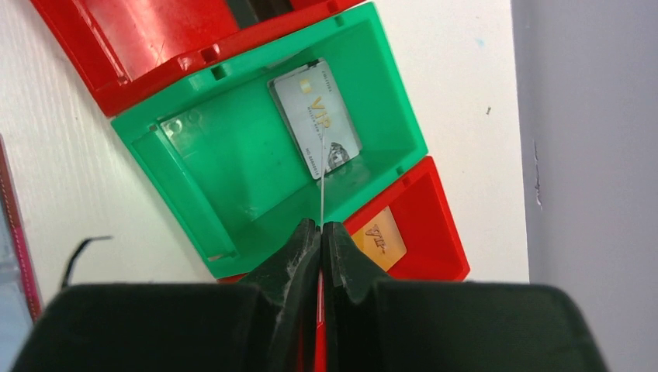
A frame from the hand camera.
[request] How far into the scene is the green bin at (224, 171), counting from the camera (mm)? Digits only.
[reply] 257
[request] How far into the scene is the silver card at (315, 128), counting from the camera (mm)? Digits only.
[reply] 283
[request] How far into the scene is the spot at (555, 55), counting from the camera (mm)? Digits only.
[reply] 446
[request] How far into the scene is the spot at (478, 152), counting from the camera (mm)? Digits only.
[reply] 424
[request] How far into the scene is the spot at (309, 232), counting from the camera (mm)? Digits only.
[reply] 119
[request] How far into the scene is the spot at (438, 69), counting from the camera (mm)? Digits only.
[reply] 377
